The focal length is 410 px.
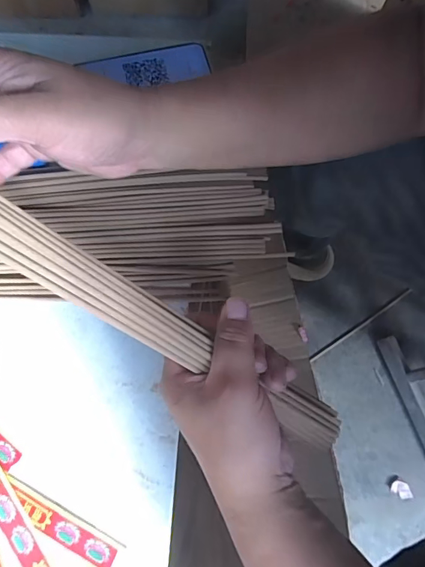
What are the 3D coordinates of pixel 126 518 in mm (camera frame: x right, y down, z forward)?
(-70, 187, 346)

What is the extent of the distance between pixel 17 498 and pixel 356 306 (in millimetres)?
684

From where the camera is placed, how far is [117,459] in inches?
14.10

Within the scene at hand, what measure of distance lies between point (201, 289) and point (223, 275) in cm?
2.4

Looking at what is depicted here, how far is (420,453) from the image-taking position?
775 mm

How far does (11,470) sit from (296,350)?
343 mm

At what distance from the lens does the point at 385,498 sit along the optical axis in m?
0.757

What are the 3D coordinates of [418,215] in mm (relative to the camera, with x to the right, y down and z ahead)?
(199, -68, 410)

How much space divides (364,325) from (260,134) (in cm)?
63.6

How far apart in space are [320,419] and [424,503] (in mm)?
583

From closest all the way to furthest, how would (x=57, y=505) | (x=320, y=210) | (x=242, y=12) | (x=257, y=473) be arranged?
(x=257, y=473), (x=57, y=505), (x=320, y=210), (x=242, y=12)

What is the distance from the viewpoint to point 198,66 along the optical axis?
440 millimetres

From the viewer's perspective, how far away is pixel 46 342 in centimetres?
37.9

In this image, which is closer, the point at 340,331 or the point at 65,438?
the point at 65,438

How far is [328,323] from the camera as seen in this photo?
0.836 m

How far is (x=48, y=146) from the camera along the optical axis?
0.673 feet

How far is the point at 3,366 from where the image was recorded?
14.66 inches

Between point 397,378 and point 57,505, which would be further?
point 397,378

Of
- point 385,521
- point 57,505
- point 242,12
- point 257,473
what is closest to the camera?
point 257,473

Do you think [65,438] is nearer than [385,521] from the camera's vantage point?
Yes

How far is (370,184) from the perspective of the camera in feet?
1.322

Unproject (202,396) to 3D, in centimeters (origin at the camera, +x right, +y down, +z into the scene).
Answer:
(-0.7, 7.2, 27.5)
